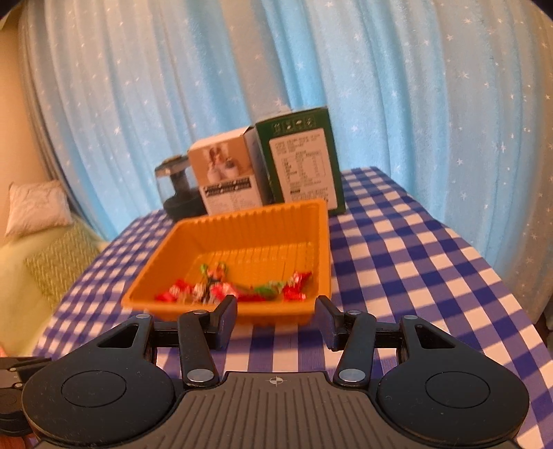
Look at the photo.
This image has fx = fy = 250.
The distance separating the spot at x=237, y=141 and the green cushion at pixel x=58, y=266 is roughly 112.6 centimetres.
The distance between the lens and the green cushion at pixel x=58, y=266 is 93.7 centimetres.
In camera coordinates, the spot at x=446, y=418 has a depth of 3.6 centimetres.
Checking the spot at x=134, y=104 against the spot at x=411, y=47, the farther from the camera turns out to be the spot at x=134, y=104.
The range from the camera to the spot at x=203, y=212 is 65.1 centimetres.
